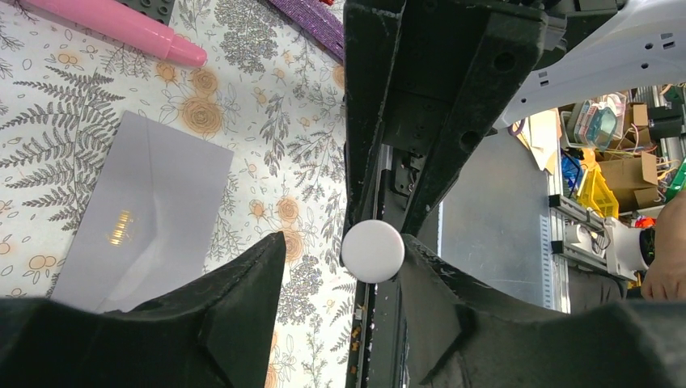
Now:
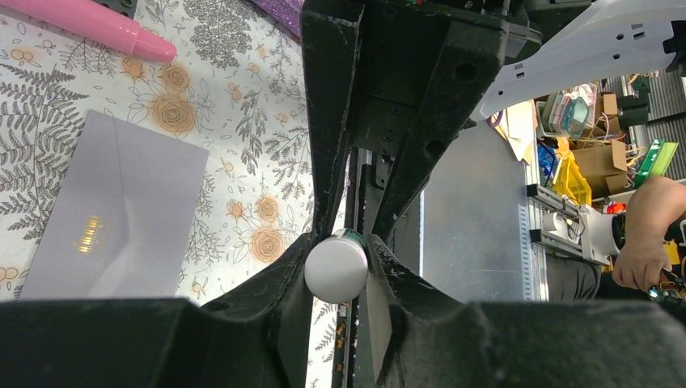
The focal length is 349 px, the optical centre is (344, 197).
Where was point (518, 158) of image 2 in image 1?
[541, 168]
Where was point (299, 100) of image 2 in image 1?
[322, 105]
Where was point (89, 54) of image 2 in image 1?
[127, 58]
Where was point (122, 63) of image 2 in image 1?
[156, 67]
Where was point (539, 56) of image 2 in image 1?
[564, 64]
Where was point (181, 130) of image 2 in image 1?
[208, 131]
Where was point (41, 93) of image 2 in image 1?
[83, 94]
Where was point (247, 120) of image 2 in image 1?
[271, 123]
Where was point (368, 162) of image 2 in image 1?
[388, 167]
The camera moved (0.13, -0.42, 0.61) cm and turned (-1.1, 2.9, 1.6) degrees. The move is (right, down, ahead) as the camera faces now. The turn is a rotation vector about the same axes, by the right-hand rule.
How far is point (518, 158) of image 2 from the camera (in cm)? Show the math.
Match in image 1: (541, 168)
Lens distortion: small
With the camera's turn undone = (541, 168) rotated by (1.1, -2.9, -1.6) degrees = (518, 157)
Disparity in y = 157 - 158 = -1 px, too small to triangulate
Depth ≈ 82.2 cm
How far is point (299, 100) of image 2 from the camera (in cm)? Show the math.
Match in image 1: (322, 105)
Lens distortion: small
With the camera's turn undone = (322, 105) rotated by (1.1, -2.9, -1.6) degrees = (301, 98)
Disparity in x = 301 - 299 = 2 px, too small to triangulate
Depth ≈ 46.5 cm
